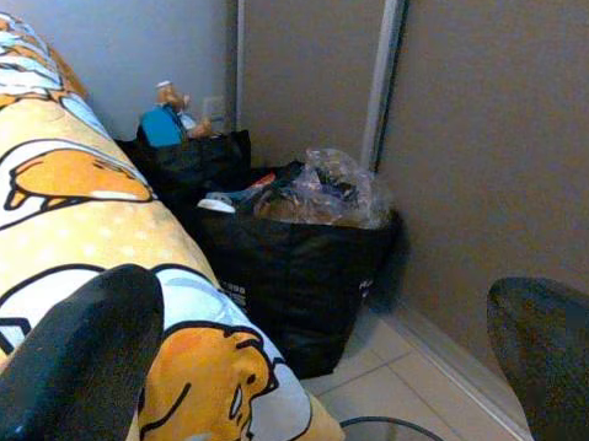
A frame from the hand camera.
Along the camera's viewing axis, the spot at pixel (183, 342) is 37.4 cm out.
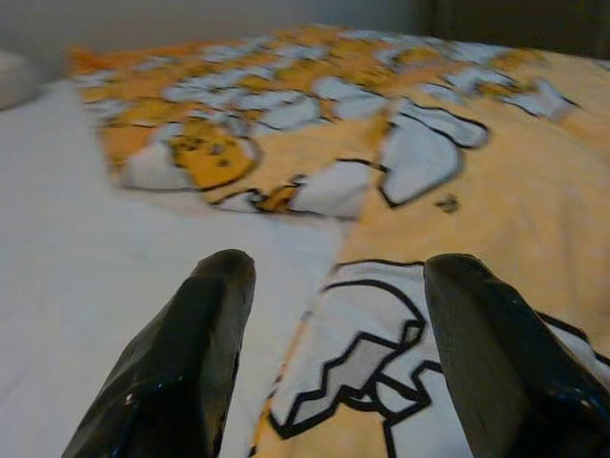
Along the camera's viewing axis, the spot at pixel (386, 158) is 39.1 cm out.
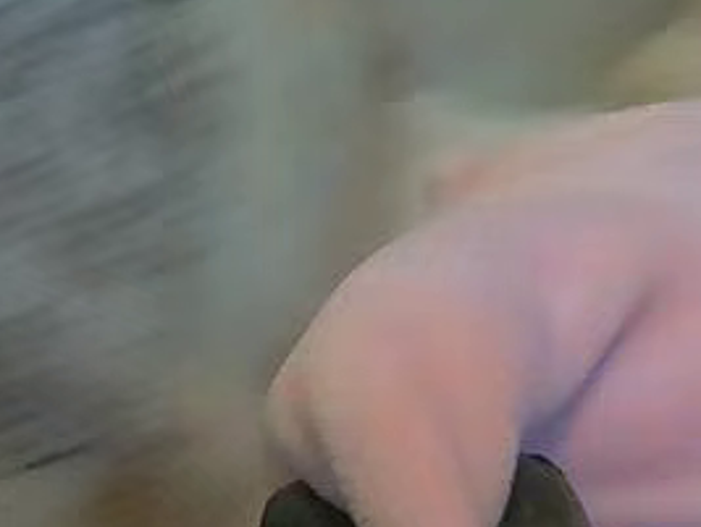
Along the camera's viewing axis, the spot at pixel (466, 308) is 8.9 cm out.
